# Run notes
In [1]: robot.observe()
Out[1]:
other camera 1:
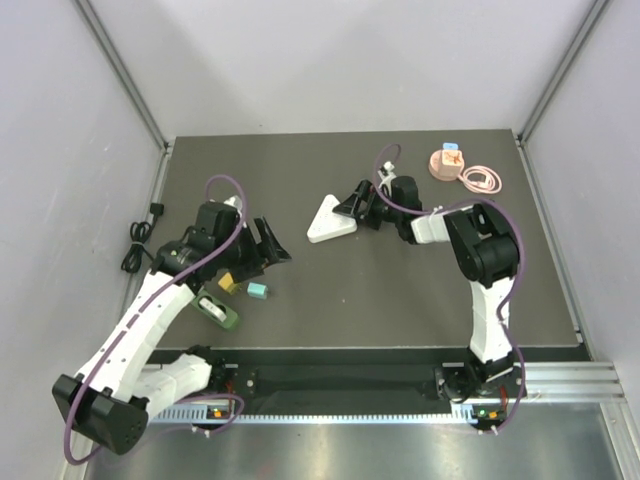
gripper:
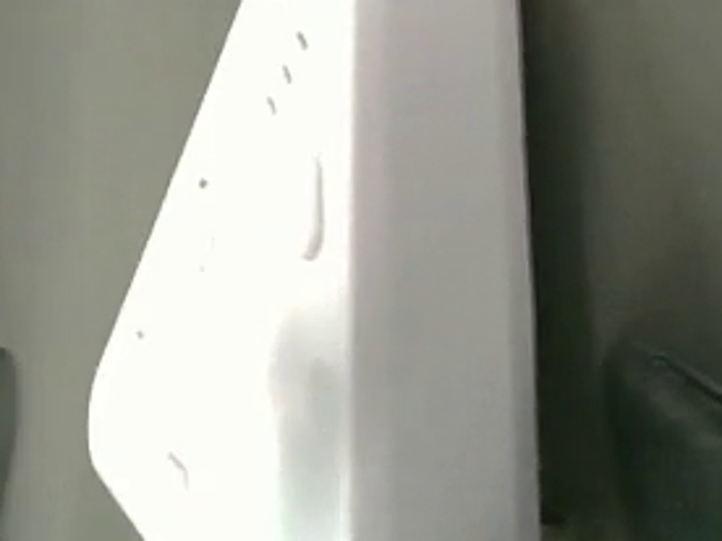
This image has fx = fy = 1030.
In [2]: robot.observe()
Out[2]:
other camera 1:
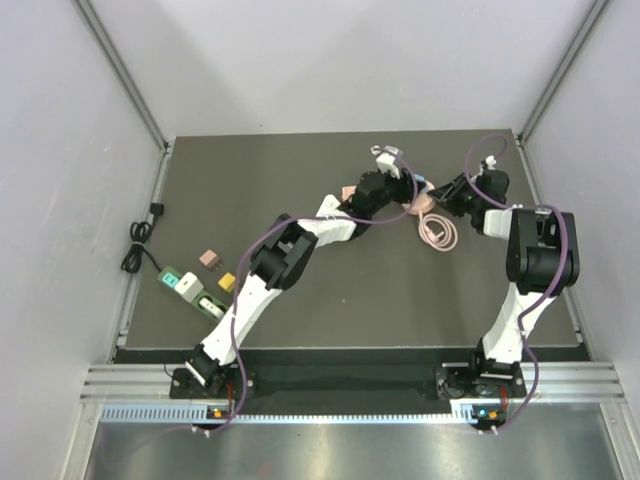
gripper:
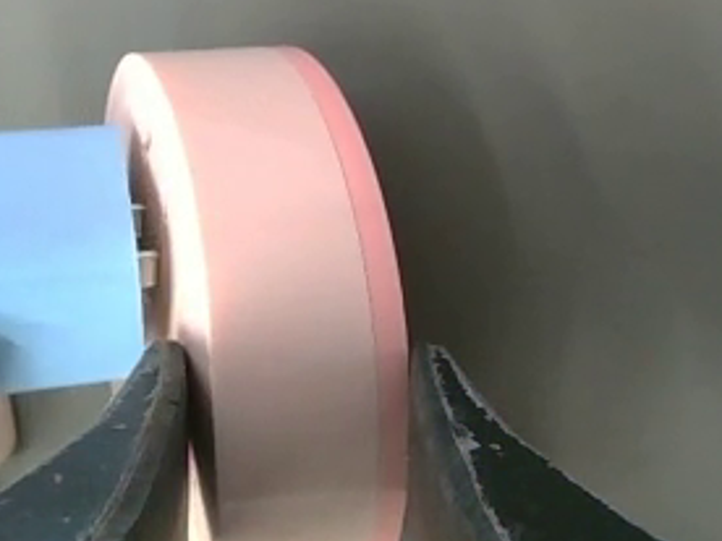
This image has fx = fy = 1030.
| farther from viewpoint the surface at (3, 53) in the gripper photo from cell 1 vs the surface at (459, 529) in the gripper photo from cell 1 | surface at (3, 53) in the gripper photo from cell 1 |
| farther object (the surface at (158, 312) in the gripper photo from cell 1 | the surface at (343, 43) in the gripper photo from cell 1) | surface at (158, 312) in the gripper photo from cell 1 |
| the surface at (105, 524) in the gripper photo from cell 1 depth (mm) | 313 |
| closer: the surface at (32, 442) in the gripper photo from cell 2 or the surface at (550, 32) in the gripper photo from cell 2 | surface at (550, 32) in the gripper photo from cell 2 |
